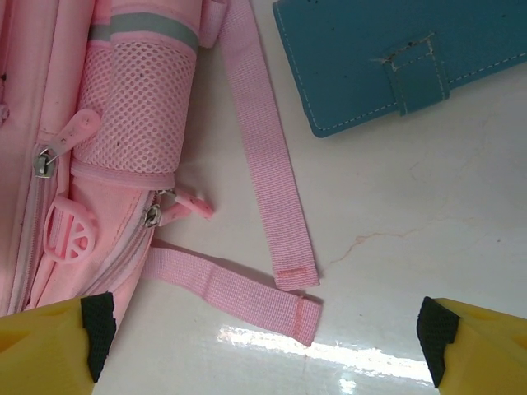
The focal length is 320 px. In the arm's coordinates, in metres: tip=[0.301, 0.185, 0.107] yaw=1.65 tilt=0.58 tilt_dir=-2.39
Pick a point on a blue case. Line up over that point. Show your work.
Blue case: at (395, 58)
Going straight down, the gripper lands at: (329, 254)
Gap right in the picture ≈ 0.033 m
Gap up in the picture ≈ 0.097 m
Picture right, in the arm's axes = (cos(yaw), sin(yaw)) = (cos(1.65), sin(1.65)) = (-0.079, 0.997)
Picture up, in the arm's axes = (-sin(yaw), cos(yaw)) = (-0.997, -0.079)
Move = gap right × picture right + gap up × picture up = 0.033 × (-0.079, 0.997) + 0.097 × (-0.997, -0.079) = (-0.099, 0.025) m
Goal = tip + move = (0.301, 0.185) + (-0.099, 0.025) = (0.202, 0.210) m
Distance to move = √((-0.099)² + 0.025²) = 0.102 m
Lined up before moving (within 0.02 m)? 0.102 ≥ 0.02, so no
